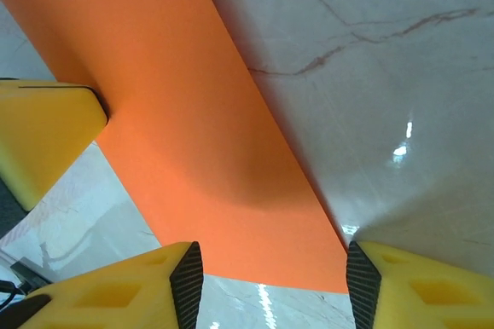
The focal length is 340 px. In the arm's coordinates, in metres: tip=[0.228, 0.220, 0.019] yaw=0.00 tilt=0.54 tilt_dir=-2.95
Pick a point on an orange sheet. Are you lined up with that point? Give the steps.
Orange sheet: pixel (111, 2)
Spot straight below the gripper: (293, 231)
Offset right in the image ~ -0.058 m
Offset up in the image ~ 0.061 m
Image right, in the arm's axes = (cos(yaw), sin(yaw)) = (cos(0.00), sin(0.00)) = (1.000, 0.000)
Image up, in the arm's axes = (-sin(yaw), cos(yaw)) = (0.000, 1.000)
Move = offset right * image right + offset up * image up = -0.058 * (1.000, 0.000) + 0.061 * (0.000, 1.000) = (-0.058, 0.061) m
Goal = tip + move = (0.228, 0.220) + (-0.058, 0.061) = (0.170, 0.281) m
Length of the move = sqrt((-0.058)**2 + 0.061**2) = 0.084 m
Lined up (within 0.02 m)? 0.084 >= 0.02, so no
